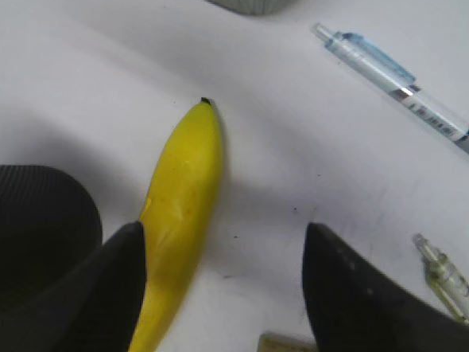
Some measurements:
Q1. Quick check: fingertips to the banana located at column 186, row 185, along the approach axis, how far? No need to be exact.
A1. approximately 7 cm

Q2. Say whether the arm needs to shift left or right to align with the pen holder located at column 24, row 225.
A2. left

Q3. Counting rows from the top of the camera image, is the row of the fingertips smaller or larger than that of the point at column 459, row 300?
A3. smaller

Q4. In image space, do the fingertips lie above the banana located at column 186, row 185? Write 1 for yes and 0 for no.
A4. 0

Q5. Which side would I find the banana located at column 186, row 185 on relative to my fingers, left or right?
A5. left

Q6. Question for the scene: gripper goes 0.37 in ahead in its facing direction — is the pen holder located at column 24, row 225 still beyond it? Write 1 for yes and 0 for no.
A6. 1

